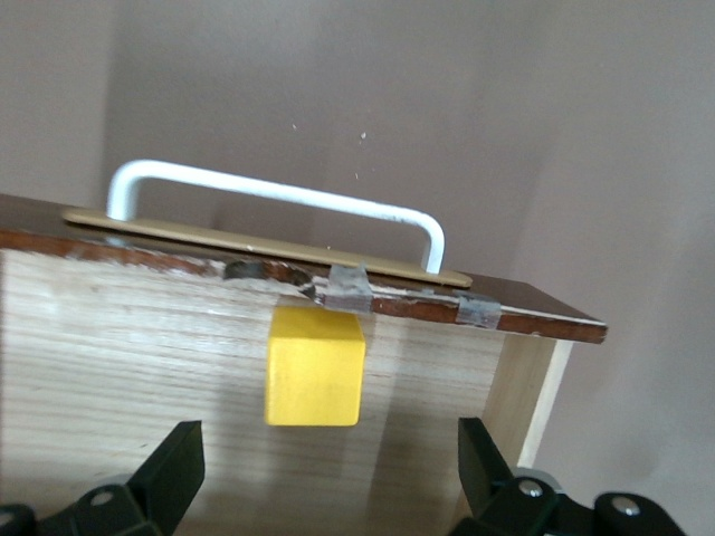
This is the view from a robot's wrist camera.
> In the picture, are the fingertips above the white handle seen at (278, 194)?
No
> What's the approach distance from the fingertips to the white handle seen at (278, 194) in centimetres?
5.6cm
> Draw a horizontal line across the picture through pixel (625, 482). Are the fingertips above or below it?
Above
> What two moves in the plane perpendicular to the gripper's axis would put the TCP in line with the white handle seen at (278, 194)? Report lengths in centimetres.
Left by 2.8cm; up by 9.0cm
